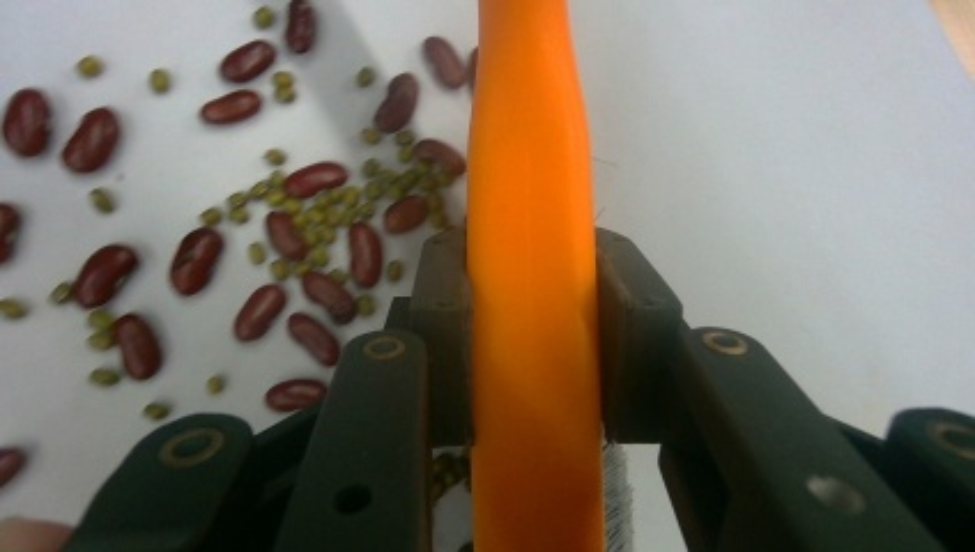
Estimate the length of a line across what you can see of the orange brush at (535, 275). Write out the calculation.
Physical span ≈ 1.8 cm
Opposite edges: (469, 277), (596, 274)
Apparent span = √((596 - 469)² + (277 - 274)²) = 127 px
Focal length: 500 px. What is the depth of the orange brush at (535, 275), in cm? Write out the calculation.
Depth = focal length × physical span / apparent span = 500 × 1.8 / 127 = 7.1 cm
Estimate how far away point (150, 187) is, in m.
0.119
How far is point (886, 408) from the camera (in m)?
0.172
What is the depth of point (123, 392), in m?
0.112
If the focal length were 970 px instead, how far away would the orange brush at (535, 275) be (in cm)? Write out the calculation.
Depth = focal length × physical span / apparent span = 970 × 1.8 / 127 = 13.7 cm
